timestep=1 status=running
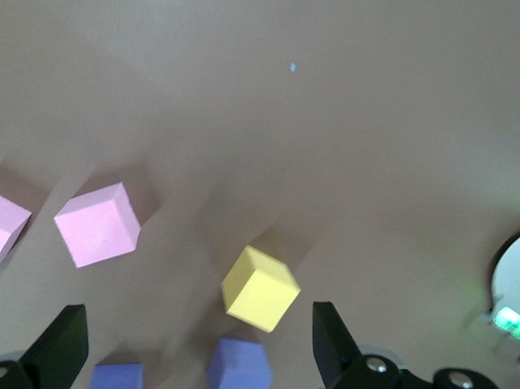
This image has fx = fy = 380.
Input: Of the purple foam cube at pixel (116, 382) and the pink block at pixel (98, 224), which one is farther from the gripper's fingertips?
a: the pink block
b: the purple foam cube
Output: b: the purple foam cube
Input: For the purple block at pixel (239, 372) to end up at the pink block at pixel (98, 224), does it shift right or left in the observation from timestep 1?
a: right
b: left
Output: b: left
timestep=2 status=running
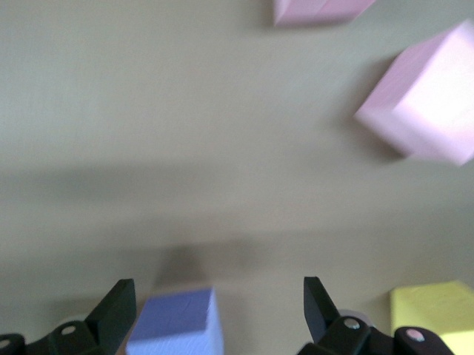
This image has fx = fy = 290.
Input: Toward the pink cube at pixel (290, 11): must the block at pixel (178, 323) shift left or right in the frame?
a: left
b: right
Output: b: right
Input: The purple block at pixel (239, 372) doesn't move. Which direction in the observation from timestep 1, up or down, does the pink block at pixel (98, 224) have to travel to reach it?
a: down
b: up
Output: a: down
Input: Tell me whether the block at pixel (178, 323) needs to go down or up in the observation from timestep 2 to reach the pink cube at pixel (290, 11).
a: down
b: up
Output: b: up
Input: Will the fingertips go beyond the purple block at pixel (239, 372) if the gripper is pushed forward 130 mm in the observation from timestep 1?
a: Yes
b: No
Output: b: No
